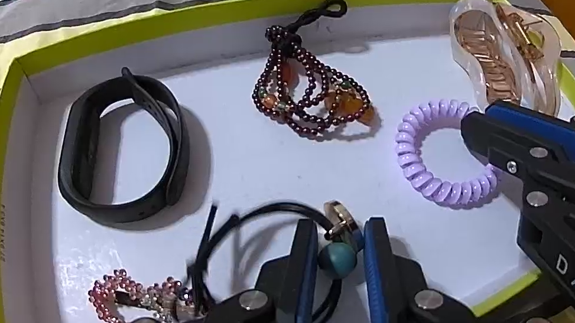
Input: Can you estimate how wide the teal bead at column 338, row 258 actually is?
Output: 1.2 centimetres
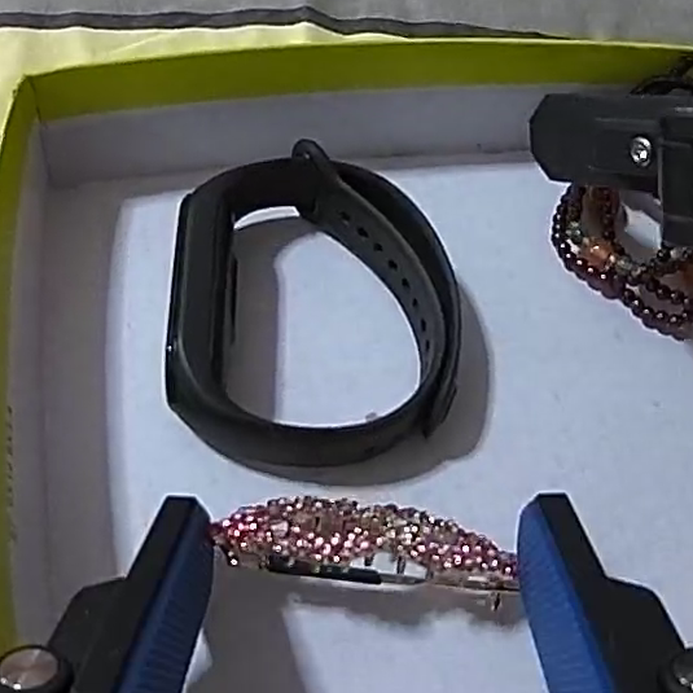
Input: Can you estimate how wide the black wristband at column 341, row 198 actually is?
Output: 5.3 centimetres
